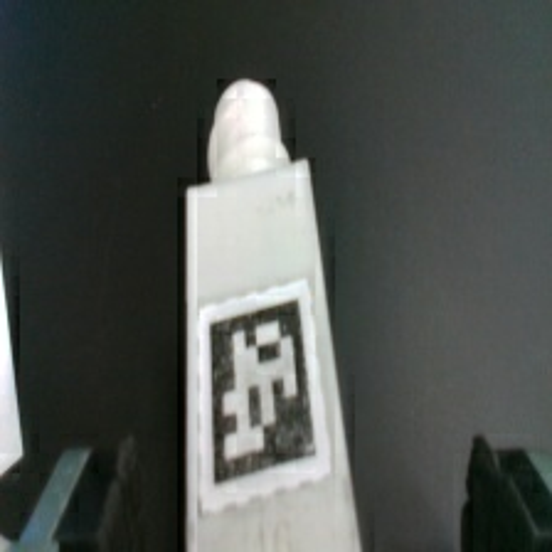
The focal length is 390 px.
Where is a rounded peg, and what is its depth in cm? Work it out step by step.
Pixel: (247, 114)
Edges: (210, 135), (279, 119)
Size in pixels = sqrt((279 - 210)^2 + (135 - 119)^2) = 71 px
Physical size ≈ 2.0 cm
Distance = focal length * physical size / size in pixels = 390 * 2.0 / 71 = 11.0 cm
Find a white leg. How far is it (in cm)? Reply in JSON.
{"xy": [257, 333], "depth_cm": 8.1}
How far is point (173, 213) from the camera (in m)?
0.132
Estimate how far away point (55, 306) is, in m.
0.123
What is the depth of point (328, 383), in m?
0.076
